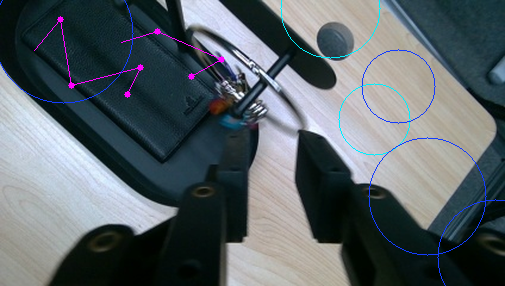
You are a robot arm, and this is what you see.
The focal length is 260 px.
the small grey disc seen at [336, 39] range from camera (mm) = 324
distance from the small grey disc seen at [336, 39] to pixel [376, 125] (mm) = 120
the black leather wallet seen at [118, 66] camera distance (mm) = 283
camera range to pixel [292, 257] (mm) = 306
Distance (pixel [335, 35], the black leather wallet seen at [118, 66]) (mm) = 259
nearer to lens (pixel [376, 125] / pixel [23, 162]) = pixel [23, 162]
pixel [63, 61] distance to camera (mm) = 271
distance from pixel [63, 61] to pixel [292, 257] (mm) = 333
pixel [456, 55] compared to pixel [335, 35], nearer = pixel [335, 35]
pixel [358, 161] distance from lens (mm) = 324
